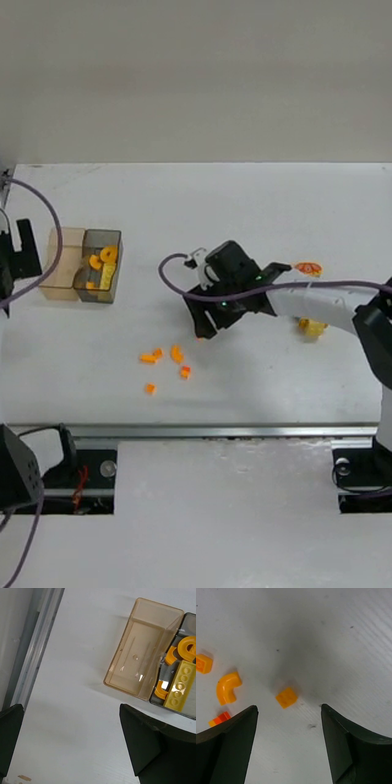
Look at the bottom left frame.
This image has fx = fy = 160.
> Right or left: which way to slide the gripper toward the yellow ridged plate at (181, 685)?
right
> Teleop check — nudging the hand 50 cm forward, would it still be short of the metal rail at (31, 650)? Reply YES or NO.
NO
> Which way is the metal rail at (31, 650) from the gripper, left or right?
left
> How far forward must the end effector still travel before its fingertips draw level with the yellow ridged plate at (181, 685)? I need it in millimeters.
115 mm
